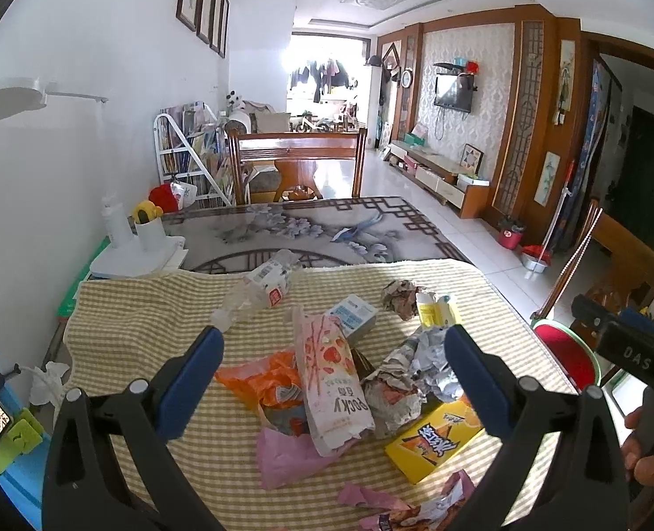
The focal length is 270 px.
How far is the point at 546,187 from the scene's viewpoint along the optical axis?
174.4 centimetres

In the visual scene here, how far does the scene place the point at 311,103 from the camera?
4770mm

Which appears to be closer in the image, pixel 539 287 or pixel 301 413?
pixel 301 413

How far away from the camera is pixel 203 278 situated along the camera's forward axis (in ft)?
1.53

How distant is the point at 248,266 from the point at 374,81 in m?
5.17

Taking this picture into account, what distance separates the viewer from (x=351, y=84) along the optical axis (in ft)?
15.09

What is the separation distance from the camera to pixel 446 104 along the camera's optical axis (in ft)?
9.19

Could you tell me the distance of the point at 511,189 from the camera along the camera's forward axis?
2.12m

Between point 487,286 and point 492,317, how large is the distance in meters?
0.09

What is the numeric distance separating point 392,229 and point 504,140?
238.0 cm

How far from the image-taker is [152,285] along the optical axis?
38.4cm

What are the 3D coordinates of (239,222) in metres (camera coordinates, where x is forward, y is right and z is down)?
(0.658, -0.222, -0.106)

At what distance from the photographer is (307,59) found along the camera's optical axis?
4.13 metres

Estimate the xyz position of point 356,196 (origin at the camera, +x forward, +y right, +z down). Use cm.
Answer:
(82.2, 9.1, -21.4)

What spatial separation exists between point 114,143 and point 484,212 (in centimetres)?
305.0

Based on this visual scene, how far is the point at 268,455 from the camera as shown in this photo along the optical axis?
8.25 inches

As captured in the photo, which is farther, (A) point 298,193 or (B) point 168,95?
(B) point 168,95

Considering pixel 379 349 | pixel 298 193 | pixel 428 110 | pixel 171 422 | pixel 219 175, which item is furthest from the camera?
pixel 428 110

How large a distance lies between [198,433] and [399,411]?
0.742 feet

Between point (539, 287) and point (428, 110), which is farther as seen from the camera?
point (428, 110)

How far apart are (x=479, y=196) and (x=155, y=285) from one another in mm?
2849

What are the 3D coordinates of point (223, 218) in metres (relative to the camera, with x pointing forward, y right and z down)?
(0.678, -0.274, -0.123)

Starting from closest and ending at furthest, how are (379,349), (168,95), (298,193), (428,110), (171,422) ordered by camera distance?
1. (171,422)
2. (379,349)
3. (298,193)
4. (168,95)
5. (428,110)
